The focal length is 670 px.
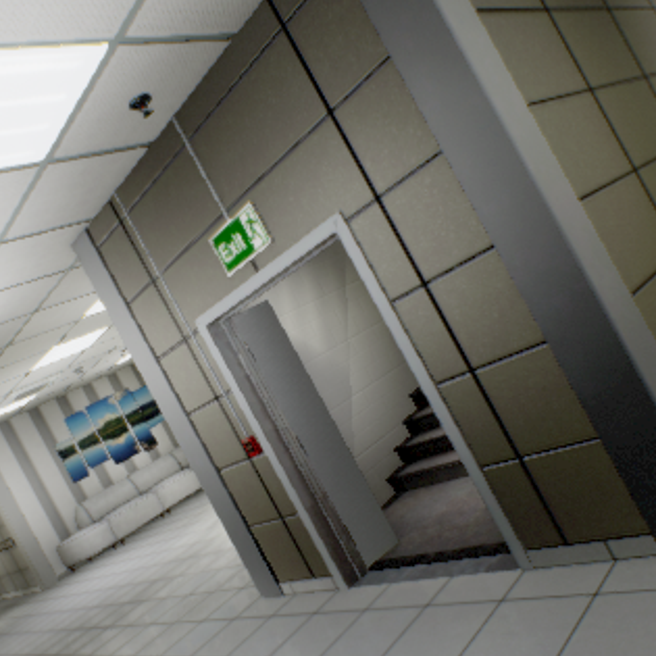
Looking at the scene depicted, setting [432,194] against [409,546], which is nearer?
[432,194]

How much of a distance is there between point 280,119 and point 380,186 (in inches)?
28.0

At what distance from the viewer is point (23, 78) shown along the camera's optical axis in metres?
2.96

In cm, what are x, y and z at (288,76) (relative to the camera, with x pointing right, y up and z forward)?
(-23, 130, 361)

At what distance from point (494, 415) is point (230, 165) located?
2091 millimetres

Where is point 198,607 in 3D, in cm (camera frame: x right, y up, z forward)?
(-121, -260, 589)

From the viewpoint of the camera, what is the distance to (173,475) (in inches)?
545

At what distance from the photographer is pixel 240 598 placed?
5534 millimetres

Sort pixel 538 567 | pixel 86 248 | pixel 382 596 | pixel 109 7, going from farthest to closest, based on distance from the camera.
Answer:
pixel 86 248 > pixel 382 596 > pixel 538 567 > pixel 109 7

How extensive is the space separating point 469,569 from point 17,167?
11.5 feet

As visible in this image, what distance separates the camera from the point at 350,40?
3339 mm

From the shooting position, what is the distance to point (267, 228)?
401cm

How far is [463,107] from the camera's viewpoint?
3.09 m

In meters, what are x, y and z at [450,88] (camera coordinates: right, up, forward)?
(0.51, 1.03, 3.10)

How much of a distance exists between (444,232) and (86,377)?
1119 centimetres

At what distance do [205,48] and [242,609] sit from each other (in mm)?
4113

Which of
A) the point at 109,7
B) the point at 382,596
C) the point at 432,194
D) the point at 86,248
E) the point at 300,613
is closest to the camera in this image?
the point at 109,7

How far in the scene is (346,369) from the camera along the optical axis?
660cm

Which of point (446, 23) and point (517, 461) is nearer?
point (446, 23)

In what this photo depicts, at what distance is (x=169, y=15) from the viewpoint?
3193mm

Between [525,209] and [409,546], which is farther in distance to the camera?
[409,546]

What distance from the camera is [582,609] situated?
9.98ft

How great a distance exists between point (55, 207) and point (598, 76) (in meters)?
3.44
